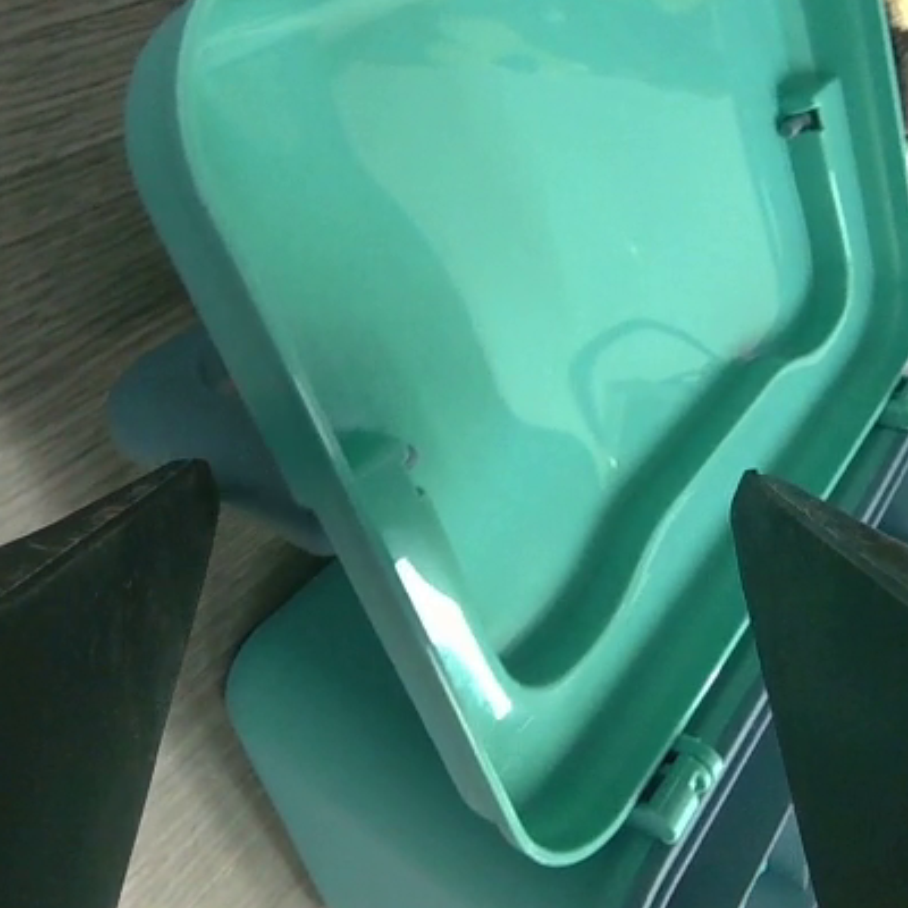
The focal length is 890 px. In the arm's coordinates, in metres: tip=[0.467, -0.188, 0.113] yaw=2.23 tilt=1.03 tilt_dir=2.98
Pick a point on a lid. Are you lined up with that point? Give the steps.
Lid: pixel (532, 209)
Going straight down, the gripper lands at: (410, 461)
Error right in the picture: about 0.042 m
Error up in the picture: about 0.041 m
Picture right, in the arm's axes = (cos(yaw), sin(yaw)) = (cos(2.23), sin(2.23)) = (-0.612, 0.790)
Picture up, in the arm's axes = (-sin(yaw), cos(yaw)) = (-0.790, -0.612)
Move = error right * picture right + error up * picture up = 0.042 * (-0.612, 0.790) + 0.041 * (-0.790, -0.612) = (-0.058, 0.008) m
Goal = tip + move = (0.467, -0.188) + (-0.058, 0.008) = (0.409, -0.180) m
Length of the move = sqrt((-0.058)^2 + 0.008^2) = 0.059 m
Lined up (within 0.02 m)? 0.059 >= 0.02, so no
